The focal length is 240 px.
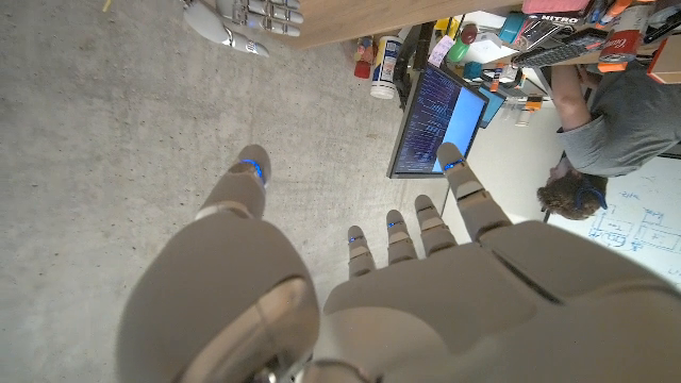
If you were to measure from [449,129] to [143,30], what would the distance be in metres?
1.062

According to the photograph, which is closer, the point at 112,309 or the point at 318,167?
the point at 112,309

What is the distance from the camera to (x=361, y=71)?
1.078 metres

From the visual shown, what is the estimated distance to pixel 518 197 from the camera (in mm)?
1850

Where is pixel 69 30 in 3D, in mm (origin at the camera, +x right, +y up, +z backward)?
(-636, 372, -553)

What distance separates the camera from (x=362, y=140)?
131.8 cm

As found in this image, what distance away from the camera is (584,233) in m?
1.432

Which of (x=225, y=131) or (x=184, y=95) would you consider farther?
(x=225, y=131)

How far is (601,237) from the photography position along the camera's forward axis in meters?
1.381

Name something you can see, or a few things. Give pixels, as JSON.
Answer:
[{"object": "red box", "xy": [549, 5]}]

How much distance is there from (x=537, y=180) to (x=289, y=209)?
1.828 meters

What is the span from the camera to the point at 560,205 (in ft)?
3.752

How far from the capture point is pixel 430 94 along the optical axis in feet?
2.641

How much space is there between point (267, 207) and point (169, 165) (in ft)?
1.262

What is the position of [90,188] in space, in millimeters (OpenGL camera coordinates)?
(-691, 37, -650)

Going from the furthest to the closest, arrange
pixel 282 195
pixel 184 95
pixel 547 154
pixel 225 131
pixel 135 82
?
pixel 547 154 > pixel 282 195 > pixel 225 131 > pixel 184 95 > pixel 135 82

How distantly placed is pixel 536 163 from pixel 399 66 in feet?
5.103

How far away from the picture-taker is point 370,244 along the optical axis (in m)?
1.691
